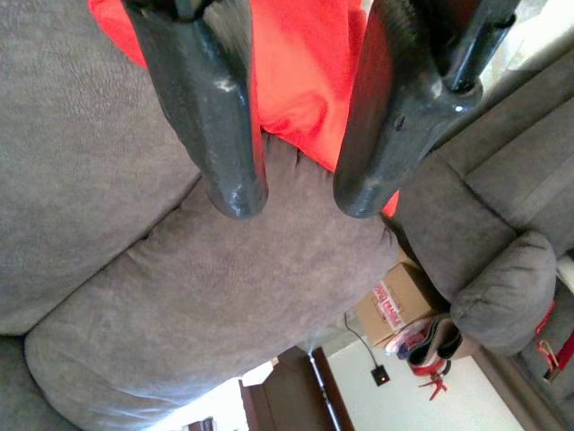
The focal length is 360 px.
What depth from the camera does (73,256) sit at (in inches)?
17.04

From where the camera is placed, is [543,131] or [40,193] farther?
[543,131]

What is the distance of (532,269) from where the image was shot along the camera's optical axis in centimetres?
81.6

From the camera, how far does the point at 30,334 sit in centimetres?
52.2

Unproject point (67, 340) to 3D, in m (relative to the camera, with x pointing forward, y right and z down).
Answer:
(0.493, -0.308, 0.175)

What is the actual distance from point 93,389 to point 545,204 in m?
0.995

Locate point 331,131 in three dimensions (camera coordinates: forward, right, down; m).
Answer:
(0.347, 0.040, -0.080)

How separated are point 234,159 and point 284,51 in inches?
10.00

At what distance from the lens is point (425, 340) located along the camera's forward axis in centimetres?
99.4

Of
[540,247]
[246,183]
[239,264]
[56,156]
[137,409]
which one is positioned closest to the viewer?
[246,183]

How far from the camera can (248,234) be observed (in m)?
0.390

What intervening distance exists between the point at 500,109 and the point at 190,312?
99.4 centimetres

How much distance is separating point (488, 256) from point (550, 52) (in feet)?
2.170

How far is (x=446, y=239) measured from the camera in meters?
0.940

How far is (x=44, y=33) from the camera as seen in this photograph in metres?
0.275

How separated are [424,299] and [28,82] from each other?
1.072 meters

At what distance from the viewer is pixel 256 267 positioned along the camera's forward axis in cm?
40.2

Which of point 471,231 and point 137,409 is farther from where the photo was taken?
point 471,231

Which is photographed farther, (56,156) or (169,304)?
(169,304)

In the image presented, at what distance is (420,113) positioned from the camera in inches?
2.31

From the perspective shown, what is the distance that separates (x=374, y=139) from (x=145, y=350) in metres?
0.487

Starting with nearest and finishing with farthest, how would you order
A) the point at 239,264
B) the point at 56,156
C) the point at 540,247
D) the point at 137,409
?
the point at 56,156 → the point at 239,264 → the point at 137,409 → the point at 540,247

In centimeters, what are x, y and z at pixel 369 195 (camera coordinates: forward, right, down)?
(8.5, 1.9, -0.5)
